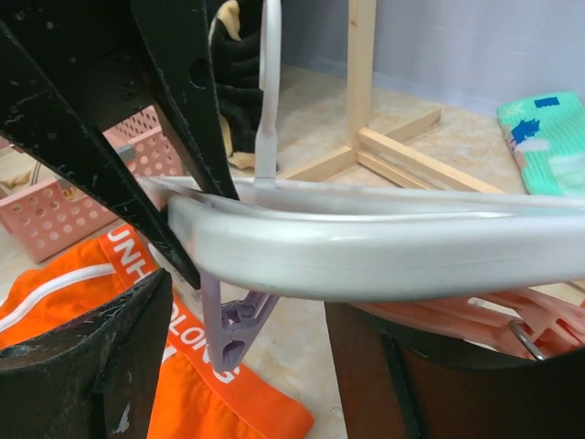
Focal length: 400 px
**Question:** If a function returns true when its first argument is nearer the camera, does `check(the underwear seen at column 210, row 404, the purple clothespin seen at column 235, row 319)` return true?
**Answer:** No.

**Question:** If the arm drove the camera straight at either of the underwear seen at column 210, row 404 or the purple clothespin seen at column 235, row 319 at the same speed, which would leave more time to stop before impact?
**Answer:** The underwear.

**Question:** A scanner reads this picture one horizontal line at a time, beginning with the top line. Which of the underwear seen at column 210, row 404 or the purple clothespin seen at column 235, row 319 does it reach first?
**Answer:** The purple clothespin.

